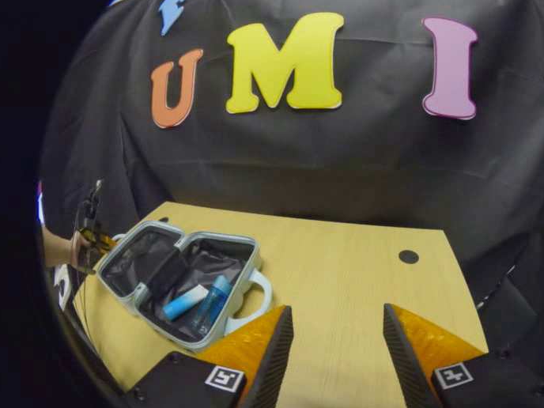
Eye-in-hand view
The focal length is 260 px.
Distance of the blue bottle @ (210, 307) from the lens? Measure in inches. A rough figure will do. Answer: 17
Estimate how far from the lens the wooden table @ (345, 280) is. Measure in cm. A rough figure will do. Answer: 54
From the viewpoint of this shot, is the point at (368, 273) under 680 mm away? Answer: yes
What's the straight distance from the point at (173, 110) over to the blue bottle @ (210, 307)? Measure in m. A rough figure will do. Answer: 0.75
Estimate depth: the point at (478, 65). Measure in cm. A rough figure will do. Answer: 42
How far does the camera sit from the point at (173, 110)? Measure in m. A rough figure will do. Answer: 0.83
